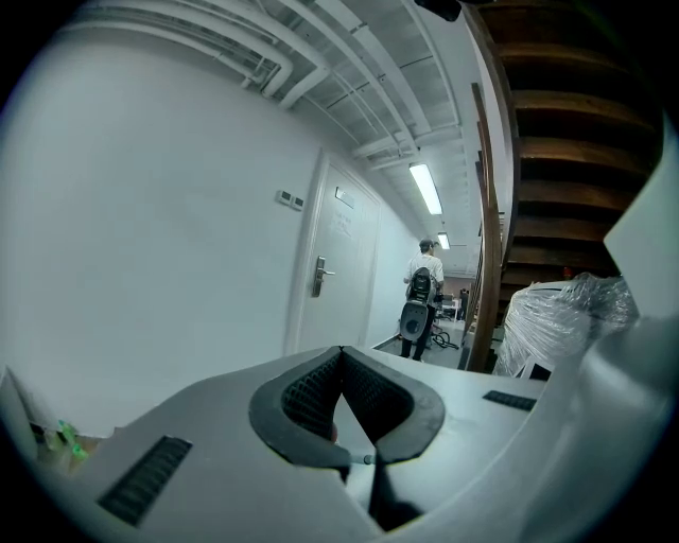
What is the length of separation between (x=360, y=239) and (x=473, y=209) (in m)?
2.52

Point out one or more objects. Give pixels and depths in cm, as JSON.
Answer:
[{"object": "door", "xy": [334, 270], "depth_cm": 161.5}]

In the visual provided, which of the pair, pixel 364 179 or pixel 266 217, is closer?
pixel 266 217

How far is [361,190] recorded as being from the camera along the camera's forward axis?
6.181 ft

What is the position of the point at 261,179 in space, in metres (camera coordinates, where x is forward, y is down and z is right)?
(0.981, -0.644, -0.559)

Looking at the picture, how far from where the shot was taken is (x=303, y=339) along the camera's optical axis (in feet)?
4.48

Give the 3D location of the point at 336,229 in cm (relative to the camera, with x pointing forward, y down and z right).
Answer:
(159.8, -41.7, -3.7)

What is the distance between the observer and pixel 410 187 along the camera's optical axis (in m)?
2.58

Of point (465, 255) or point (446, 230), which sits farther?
point (465, 255)

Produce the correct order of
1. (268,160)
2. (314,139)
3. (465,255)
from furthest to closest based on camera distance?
(465,255) > (314,139) > (268,160)

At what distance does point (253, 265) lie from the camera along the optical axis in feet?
3.29

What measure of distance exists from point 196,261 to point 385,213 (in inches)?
95.68

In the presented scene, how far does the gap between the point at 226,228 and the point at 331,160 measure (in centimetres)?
123.4

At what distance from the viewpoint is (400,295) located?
10.172 ft

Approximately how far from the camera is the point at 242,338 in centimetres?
95.2

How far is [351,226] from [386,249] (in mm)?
954

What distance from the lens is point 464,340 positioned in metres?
1.62

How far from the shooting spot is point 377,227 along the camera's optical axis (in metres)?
2.21
